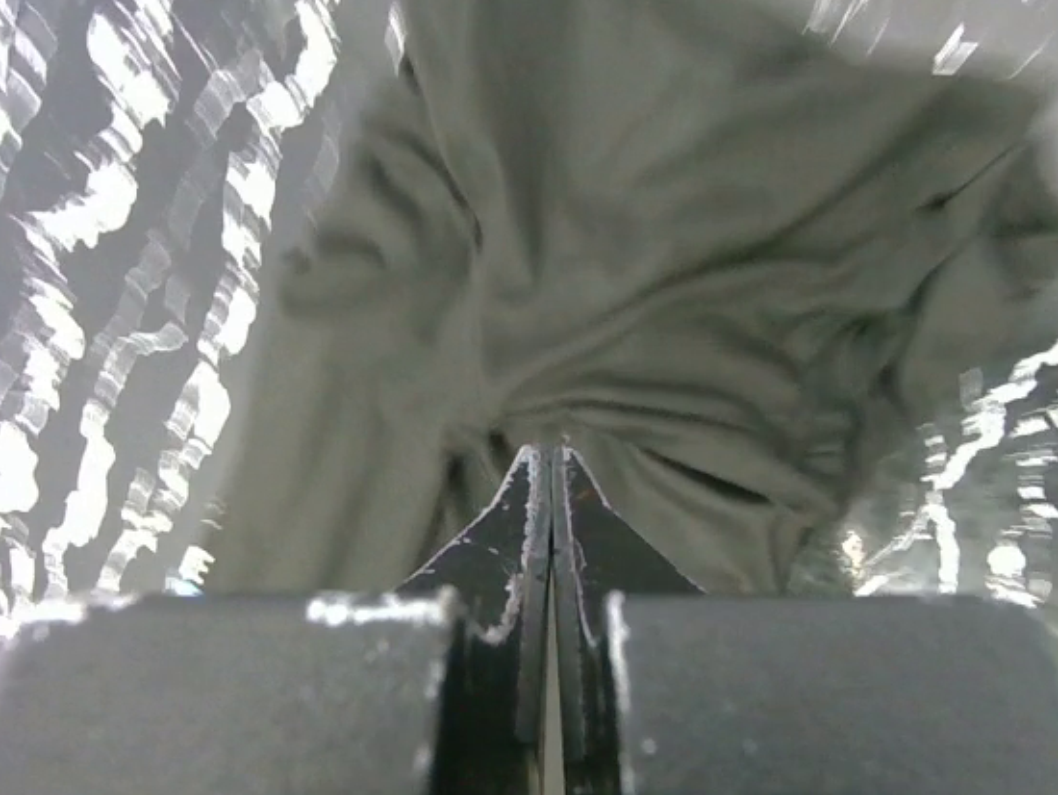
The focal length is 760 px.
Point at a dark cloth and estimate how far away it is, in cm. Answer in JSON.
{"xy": [695, 243], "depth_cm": 25.6}
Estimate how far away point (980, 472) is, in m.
0.236
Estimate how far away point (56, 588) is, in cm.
35.8
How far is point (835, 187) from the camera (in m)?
0.243
